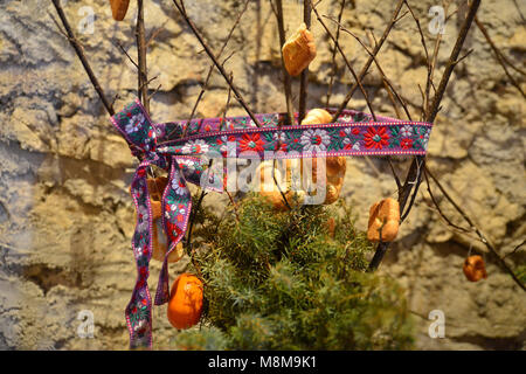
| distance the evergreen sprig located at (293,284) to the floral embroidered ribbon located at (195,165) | 18.5 centimeters |
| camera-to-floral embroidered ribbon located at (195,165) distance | 88.4 centimeters |
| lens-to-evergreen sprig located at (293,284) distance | 79.5 centimeters |
